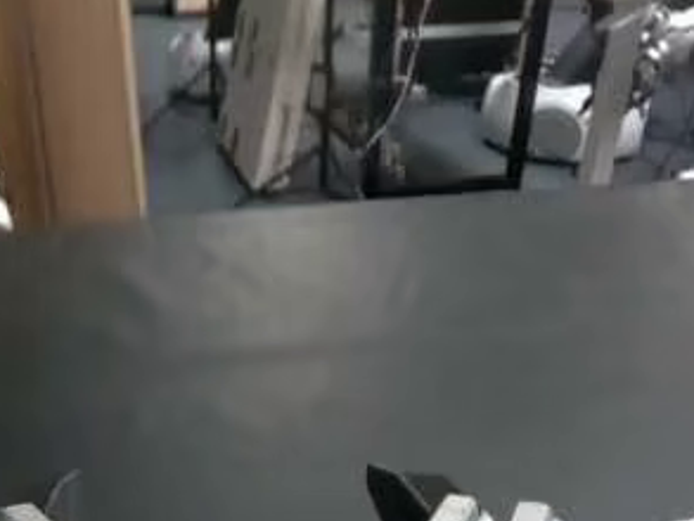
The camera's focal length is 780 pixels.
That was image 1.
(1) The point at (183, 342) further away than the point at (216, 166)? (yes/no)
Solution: No
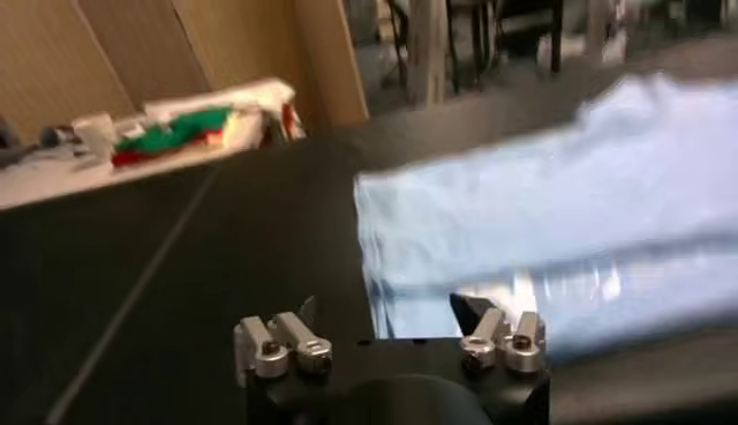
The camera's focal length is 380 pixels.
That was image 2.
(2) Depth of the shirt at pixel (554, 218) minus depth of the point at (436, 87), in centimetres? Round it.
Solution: Approx. -223 centimeters
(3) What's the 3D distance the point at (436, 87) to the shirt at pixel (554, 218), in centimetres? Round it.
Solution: Approx. 241 centimeters
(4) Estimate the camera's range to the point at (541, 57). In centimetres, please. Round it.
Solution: Approx. 298 centimeters
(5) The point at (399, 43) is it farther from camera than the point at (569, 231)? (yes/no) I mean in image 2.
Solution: Yes
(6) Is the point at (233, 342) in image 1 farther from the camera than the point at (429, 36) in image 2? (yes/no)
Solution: No
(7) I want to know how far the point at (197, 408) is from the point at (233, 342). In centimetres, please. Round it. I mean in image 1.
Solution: Approx. 6 centimeters
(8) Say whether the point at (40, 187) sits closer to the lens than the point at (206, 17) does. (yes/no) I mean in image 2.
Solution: Yes
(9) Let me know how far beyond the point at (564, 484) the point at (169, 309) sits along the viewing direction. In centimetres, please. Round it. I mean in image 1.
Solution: Approx. 11 centimeters
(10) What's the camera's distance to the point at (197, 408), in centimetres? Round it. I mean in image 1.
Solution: Approx. 38 centimeters
